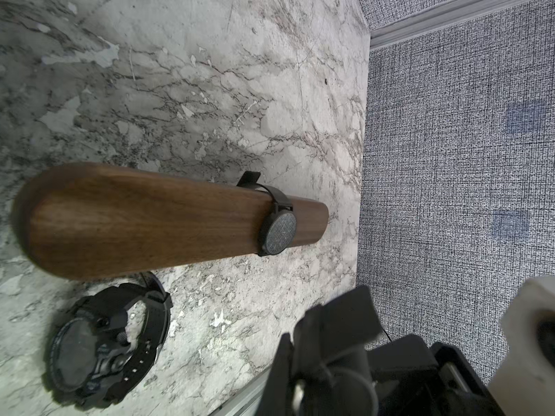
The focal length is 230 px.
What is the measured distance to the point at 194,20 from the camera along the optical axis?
0.222 metres

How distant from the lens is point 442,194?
586mm

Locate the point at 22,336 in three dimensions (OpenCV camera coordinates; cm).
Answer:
(-15.0, 7.1, 14.7)

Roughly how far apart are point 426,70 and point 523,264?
511mm

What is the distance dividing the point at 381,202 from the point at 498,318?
1.237ft

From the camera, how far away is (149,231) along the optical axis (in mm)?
119

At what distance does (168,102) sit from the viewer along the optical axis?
20.7 centimetres

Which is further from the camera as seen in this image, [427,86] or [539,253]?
[427,86]

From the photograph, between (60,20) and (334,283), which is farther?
(334,283)

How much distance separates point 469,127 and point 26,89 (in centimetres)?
75.9

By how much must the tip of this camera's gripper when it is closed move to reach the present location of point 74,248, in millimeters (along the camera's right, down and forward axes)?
(-87, -37, 4)

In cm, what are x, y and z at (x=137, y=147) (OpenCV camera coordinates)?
(-10.8, -4.4, 19.0)

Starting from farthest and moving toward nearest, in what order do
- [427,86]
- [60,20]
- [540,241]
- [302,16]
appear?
[427,86] > [540,241] > [302,16] > [60,20]

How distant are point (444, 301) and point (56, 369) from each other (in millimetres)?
731

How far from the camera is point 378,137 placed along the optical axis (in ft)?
2.238

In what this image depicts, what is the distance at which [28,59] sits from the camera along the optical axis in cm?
14.4

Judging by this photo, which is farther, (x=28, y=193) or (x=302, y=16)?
(x=302, y=16)

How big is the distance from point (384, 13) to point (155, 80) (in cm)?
67.1

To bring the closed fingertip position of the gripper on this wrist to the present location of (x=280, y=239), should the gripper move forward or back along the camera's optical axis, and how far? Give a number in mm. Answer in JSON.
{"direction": "forward", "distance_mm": 104}

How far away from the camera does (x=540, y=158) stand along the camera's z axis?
1.575ft

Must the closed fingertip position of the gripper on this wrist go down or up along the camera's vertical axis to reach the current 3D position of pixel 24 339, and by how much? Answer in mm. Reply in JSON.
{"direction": "down", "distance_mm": 21}

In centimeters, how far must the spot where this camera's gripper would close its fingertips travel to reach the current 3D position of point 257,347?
25.7

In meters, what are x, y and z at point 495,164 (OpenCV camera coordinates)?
(0.523, -0.099, 0.525)

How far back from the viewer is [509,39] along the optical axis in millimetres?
515

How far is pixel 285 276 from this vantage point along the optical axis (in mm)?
360

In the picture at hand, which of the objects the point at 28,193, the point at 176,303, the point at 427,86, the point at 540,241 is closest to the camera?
the point at 28,193

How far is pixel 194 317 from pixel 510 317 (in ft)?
0.786
